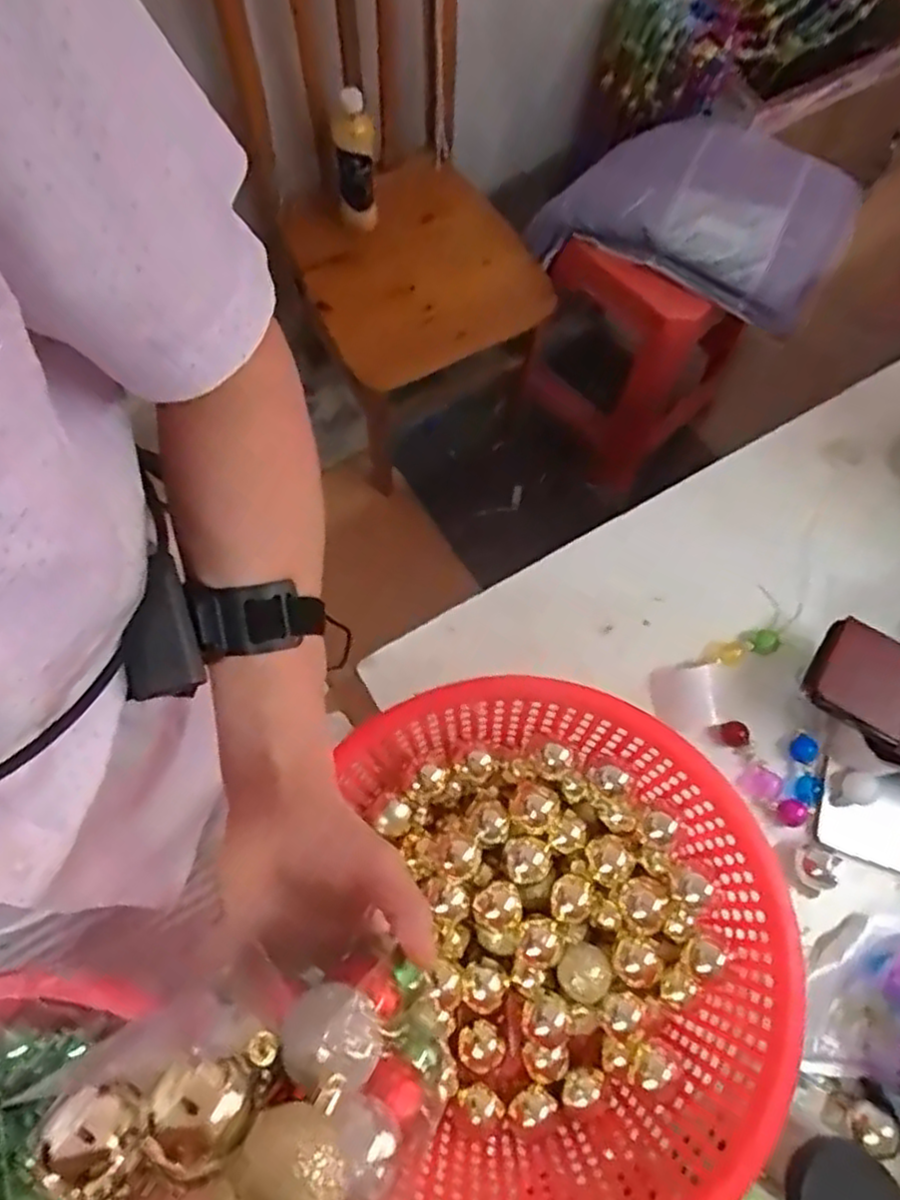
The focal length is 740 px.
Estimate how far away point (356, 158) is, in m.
1.099
